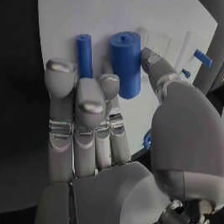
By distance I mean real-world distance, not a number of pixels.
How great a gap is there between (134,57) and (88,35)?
0.049 meters

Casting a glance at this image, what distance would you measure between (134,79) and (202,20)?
0.195 m

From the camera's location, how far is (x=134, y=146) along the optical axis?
33.2cm

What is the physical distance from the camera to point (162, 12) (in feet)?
0.374

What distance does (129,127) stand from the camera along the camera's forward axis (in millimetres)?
248

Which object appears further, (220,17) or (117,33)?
(220,17)

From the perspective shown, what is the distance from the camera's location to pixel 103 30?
4.09 inches

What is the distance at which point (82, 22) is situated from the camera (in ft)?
0.298

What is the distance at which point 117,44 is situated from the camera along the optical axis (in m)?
0.103

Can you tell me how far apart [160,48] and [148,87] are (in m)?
0.064

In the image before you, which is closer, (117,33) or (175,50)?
(117,33)

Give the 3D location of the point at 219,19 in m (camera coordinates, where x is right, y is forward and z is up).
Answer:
(0.291, 0.176, 0.202)

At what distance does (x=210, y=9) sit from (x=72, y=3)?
0.906 ft

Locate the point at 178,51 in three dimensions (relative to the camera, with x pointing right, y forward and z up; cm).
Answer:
(12.1, 17.0, 8.9)

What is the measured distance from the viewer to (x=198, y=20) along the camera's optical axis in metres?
0.145

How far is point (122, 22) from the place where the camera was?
0.348ft

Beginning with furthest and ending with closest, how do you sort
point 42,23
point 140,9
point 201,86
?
1. point 201,86
2. point 140,9
3. point 42,23
